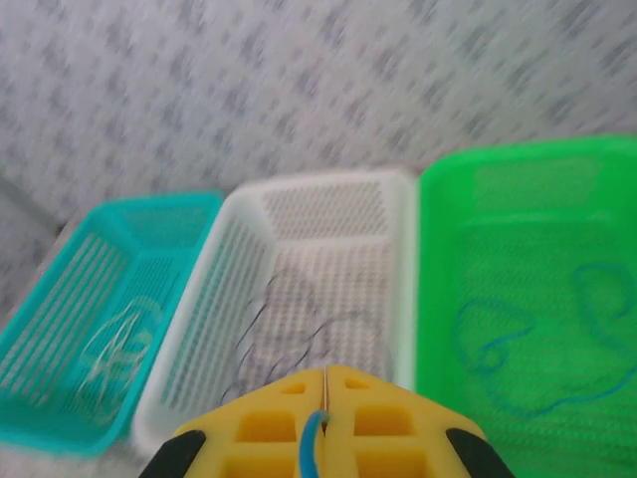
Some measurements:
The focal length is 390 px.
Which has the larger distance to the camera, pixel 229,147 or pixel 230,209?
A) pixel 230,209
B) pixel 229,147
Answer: B
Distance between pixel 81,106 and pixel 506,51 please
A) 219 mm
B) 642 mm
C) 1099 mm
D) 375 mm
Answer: B
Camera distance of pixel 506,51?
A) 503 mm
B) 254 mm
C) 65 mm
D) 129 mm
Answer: A
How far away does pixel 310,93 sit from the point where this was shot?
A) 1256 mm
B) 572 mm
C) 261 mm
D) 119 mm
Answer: B
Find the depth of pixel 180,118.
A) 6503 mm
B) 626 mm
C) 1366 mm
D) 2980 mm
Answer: B
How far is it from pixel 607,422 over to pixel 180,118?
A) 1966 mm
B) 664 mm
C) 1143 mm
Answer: B
